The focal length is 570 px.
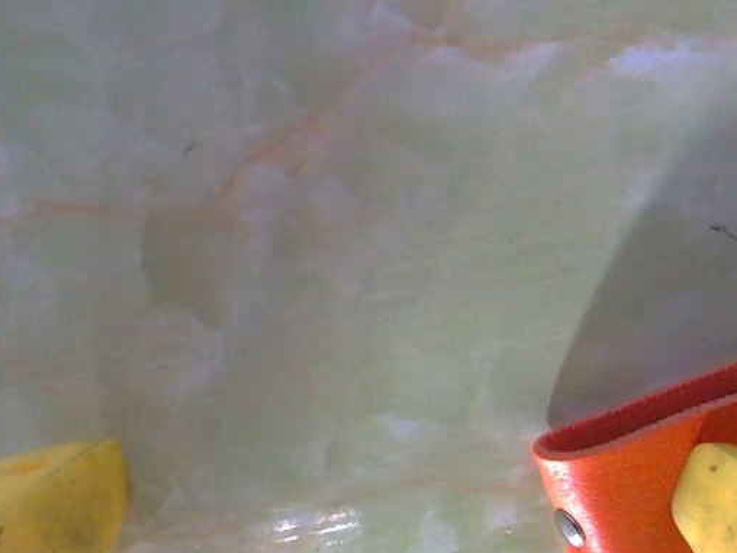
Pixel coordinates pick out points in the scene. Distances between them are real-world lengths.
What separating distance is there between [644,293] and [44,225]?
10.0cm

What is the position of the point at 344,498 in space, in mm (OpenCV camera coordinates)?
(-4, 38, 100)

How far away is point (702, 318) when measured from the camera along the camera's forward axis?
9.6 cm

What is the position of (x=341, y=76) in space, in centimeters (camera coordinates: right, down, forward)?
(-0.4, -3.2, 9.0)

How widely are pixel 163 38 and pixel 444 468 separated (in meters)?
0.084

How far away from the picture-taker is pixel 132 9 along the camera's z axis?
8.8cm

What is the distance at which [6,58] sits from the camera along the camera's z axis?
0.089 meters

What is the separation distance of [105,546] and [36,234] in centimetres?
4.9

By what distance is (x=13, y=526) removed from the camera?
0.230 feet

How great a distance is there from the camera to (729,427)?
0.288 ft

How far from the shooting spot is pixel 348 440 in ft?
0.323

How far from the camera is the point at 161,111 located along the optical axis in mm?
91

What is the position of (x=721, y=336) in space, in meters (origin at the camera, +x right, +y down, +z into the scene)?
(0.062, 0.010, 0.096)

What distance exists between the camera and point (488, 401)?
0.098 metres

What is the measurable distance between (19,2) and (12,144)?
0.022 m

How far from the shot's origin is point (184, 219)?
93mm

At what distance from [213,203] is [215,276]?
0.012 m
